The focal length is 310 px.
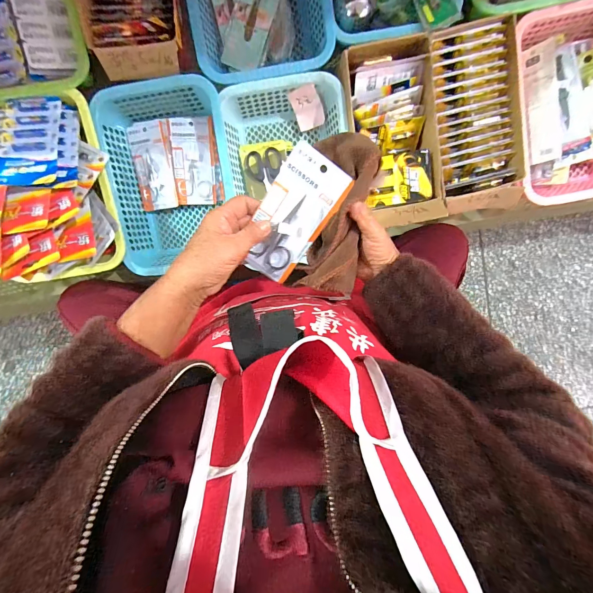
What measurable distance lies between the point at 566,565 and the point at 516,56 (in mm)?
672

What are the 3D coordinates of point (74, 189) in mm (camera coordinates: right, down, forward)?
(-358, -173, 506)

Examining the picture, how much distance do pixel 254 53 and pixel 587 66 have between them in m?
0.57

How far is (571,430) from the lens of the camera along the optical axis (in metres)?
0.26

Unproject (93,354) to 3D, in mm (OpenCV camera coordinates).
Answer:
(-187, 53, 289)

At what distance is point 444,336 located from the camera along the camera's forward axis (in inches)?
13.40

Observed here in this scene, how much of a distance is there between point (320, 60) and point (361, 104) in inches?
3.75

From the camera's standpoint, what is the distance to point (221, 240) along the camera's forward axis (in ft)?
1.06

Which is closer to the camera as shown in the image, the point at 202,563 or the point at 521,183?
the point at 202,563

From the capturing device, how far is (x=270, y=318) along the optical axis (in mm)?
286

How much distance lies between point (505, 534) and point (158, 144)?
67.5 cm

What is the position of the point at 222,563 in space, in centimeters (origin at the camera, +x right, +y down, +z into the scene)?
(-3.3, 11.8, 13.8)

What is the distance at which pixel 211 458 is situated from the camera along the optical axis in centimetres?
17.8

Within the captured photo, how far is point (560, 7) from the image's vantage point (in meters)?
0.51

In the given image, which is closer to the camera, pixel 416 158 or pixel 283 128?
pixel 416 158

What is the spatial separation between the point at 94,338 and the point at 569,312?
1.35 meters

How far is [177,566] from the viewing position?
0.456 ft

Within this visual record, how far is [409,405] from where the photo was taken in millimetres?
202

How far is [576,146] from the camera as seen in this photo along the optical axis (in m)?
0.54

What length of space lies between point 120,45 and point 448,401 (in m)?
0.66

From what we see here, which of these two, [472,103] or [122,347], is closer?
[122,347]

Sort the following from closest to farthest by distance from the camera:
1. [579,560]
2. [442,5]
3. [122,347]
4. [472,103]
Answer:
[579,560] < [122,347] < [442,5] < [472,103]

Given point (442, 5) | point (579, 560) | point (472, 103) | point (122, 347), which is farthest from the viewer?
point (472, 103)
